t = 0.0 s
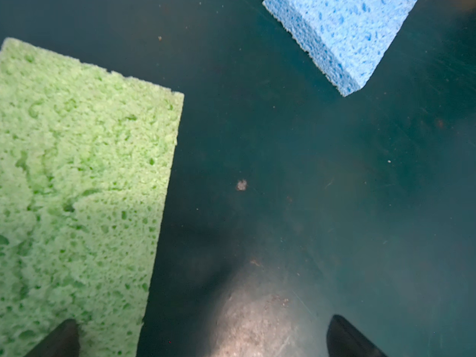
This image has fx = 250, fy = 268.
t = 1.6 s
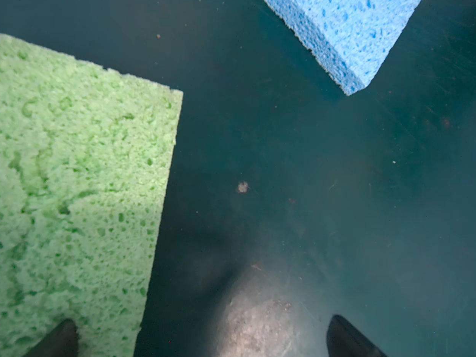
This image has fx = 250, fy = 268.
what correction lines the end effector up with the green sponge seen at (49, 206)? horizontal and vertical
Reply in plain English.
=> In the wrist camera view, aligning the jaws with the green sponge seen at (49, 206) takes a move of 5.2 centimetres left and 4.1 centimetres up.
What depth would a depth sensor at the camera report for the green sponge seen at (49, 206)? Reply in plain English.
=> The green sponge seen at (49, 206) appears at a camera distance of 8.7 centimetres.
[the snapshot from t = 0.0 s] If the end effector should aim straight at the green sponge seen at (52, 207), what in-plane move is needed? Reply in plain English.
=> Pointing the fingers straight at the green sponge seen at (52, 207) calls for a shift of 5.2 centimetres left and 3.9 centimetres up.
